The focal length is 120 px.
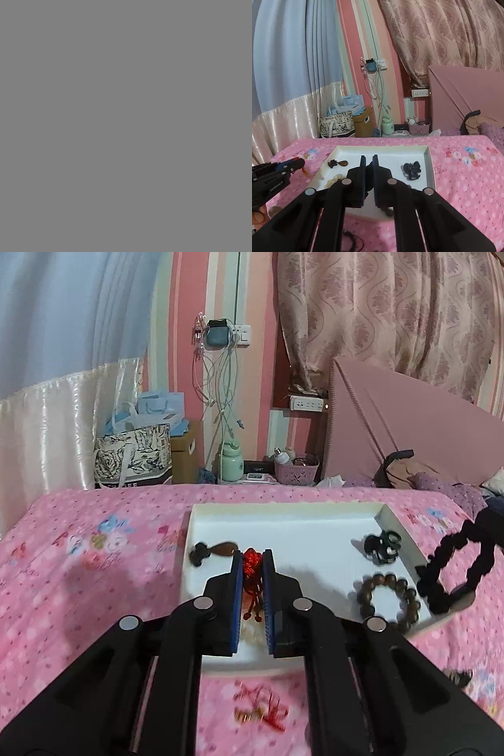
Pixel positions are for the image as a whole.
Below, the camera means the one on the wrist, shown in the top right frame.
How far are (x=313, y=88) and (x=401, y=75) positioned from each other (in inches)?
27.48

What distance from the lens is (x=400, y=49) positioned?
0.779 meters

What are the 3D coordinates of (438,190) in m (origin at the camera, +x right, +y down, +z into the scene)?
(0.151, 0.156, 0.236)

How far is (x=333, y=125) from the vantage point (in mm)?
779

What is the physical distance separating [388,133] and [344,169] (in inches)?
30.51

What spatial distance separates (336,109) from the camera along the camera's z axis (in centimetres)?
88.2

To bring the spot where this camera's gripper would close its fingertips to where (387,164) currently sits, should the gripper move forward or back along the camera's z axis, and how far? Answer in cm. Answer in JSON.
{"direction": "forward", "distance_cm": 22.8}

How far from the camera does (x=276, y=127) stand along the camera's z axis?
470 mm

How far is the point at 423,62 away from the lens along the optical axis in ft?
2.774

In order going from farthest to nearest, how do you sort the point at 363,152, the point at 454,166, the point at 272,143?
the point at 272,143, the point at 363,152, the point at 454,166

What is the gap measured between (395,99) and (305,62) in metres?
0.787

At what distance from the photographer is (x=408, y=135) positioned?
1039 mm

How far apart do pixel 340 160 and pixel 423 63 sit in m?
0.943

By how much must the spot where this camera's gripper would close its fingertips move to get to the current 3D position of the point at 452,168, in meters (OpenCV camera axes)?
(0.223, 0.080, 0.145)

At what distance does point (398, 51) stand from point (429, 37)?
0.290 metres

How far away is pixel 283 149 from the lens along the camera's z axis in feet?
1.701

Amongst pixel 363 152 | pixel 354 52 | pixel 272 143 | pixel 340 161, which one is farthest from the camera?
pixel 354 52

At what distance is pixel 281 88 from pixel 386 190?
0.705m

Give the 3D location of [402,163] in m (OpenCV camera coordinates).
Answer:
(0.075, 0.115, 0.347)

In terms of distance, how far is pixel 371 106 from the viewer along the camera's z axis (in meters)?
1.126

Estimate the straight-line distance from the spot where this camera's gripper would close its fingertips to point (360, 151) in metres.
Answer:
0.297

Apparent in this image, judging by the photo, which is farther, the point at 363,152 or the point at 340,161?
the point at 363,152

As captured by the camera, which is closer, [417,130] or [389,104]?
[417,130]

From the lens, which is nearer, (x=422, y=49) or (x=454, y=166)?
(x=454, y=166)

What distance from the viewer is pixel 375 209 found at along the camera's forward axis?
0.226 metres

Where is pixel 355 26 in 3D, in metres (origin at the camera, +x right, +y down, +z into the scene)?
(-0.179, -0.904, 0.790)

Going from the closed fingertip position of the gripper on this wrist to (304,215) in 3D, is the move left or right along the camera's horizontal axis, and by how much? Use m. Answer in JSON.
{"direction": "left", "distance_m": 0.026}
